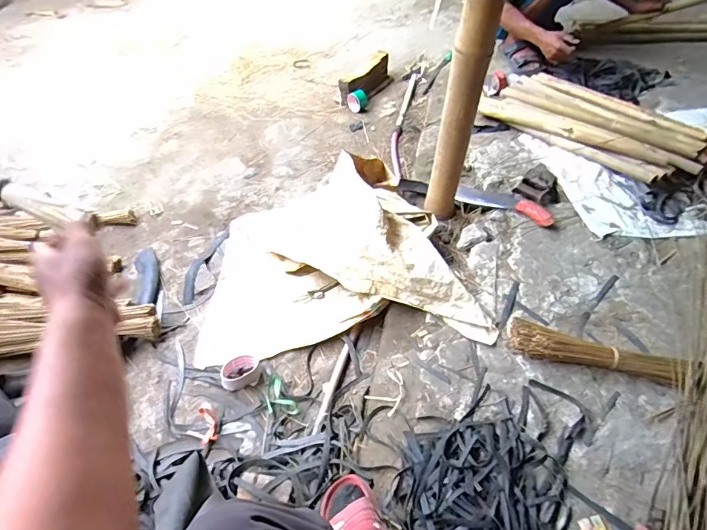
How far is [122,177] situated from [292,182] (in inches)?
25.76

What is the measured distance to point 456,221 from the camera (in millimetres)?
1226

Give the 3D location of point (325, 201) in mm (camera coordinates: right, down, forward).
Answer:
(-77, -173, 1174)

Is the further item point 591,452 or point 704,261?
point 704,261

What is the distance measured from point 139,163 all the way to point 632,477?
175.6 centimetres

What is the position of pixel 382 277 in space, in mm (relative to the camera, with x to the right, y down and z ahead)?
(68, 29, 1033)

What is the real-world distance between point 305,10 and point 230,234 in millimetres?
1583

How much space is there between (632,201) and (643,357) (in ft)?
1.675

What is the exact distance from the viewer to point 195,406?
100.2cm

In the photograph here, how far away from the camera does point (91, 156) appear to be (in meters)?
1.686

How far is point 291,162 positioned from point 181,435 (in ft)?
3.239

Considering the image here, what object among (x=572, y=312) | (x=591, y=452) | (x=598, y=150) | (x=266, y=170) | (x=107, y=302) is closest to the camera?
(x=107, y=302)

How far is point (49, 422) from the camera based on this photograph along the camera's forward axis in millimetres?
286

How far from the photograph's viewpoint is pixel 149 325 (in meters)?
1.098

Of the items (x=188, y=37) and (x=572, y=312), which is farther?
(x=188, y=37)

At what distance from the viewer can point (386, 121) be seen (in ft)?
5.393

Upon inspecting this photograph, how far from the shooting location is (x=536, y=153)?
1343mm

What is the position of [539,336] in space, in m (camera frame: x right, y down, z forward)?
(0.382, 0.148, 0.904)

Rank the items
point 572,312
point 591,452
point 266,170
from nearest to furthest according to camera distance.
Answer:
point 591,452 < point 572,312 < point 266,170

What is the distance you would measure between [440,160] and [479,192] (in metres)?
0.246

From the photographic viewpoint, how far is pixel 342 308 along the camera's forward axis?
1.113 m

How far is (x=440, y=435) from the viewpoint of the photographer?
2.771ft

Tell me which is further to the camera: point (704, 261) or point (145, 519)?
point (704, 261)
